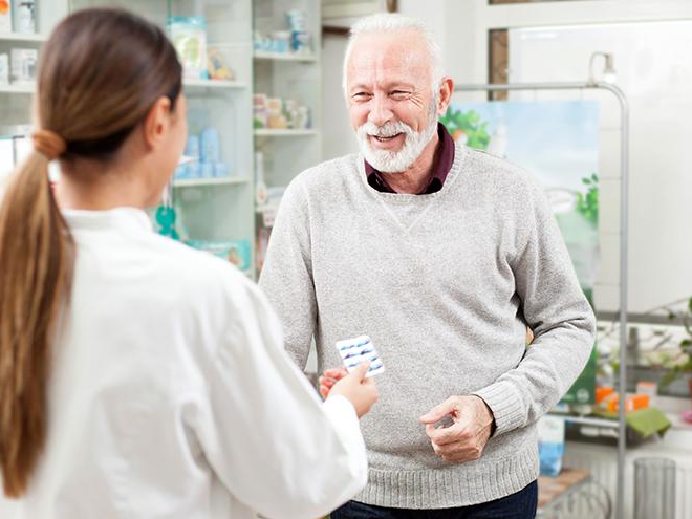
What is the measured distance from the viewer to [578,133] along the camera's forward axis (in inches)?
152

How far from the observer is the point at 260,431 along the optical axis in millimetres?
1088

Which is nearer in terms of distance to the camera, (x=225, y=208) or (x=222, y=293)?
(x=222, y=293)

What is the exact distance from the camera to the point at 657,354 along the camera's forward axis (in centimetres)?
418

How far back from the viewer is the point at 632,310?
4.24 metres

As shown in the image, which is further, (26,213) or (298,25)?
(298,25)

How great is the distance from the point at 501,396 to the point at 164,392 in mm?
826

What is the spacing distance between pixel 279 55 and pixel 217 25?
33 cm

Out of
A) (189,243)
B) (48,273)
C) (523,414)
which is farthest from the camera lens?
(189,243)

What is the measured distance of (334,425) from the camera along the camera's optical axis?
3.88ft

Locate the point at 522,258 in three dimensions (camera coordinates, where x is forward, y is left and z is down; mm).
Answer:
(1877, -304, -2)

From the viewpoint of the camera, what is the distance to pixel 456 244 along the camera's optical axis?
6.02ft

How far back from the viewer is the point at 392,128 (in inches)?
74.1

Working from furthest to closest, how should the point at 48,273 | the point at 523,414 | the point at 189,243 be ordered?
the point at 189,243, the point at 523,414, the point at 48,273

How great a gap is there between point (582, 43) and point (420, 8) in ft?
2.12

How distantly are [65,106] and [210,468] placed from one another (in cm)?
39

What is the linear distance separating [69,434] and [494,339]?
0.93 m

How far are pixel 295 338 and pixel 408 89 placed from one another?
47 centimetres

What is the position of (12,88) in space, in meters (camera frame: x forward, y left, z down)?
(3.21, 0.98, -0.50)

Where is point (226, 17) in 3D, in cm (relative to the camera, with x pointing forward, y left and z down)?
(398, 43, -88)

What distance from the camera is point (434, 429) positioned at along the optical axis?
5.64ft

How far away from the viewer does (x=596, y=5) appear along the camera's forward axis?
13.8 ft

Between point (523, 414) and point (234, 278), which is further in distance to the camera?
point (523, 414)
